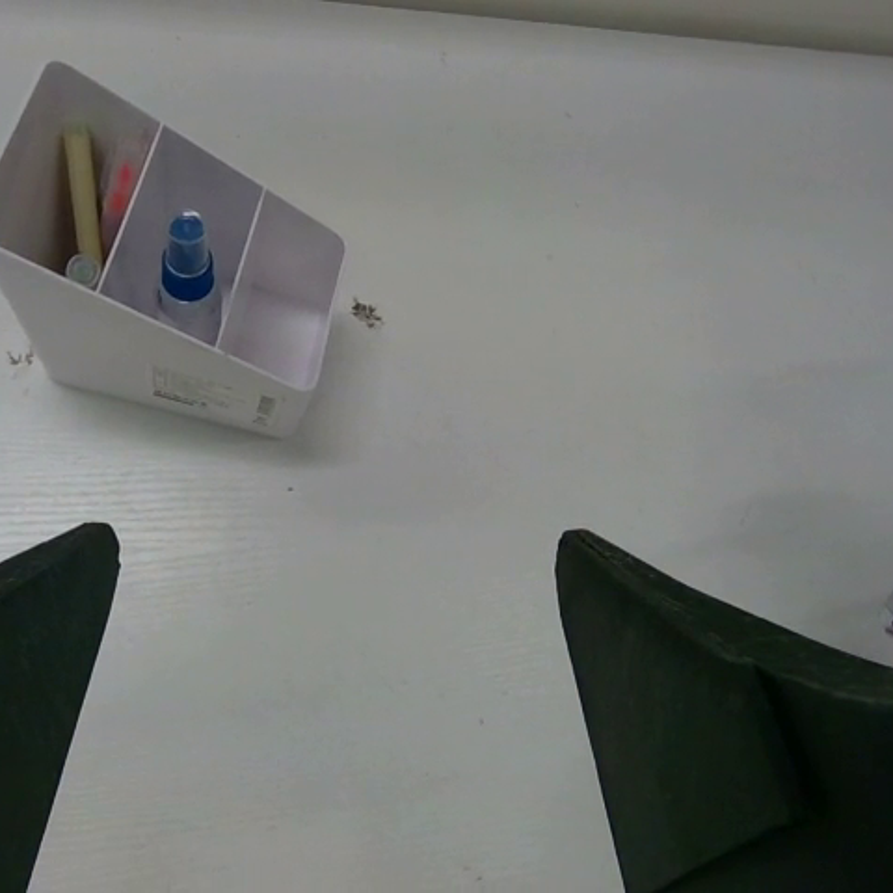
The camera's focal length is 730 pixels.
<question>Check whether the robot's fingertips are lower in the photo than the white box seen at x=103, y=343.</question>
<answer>Yes.</answer>
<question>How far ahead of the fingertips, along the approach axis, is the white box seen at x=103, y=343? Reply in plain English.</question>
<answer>Estimated 17.1 centimeters.</answer>
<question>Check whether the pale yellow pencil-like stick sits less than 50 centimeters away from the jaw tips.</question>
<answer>Yes.</answer>
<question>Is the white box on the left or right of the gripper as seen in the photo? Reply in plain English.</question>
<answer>Left, no doubt.</answer>
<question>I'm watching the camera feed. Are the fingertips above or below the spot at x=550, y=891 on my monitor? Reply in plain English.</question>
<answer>The fingertips appear above the spot at x=550, y=891 in the shot.</answer>
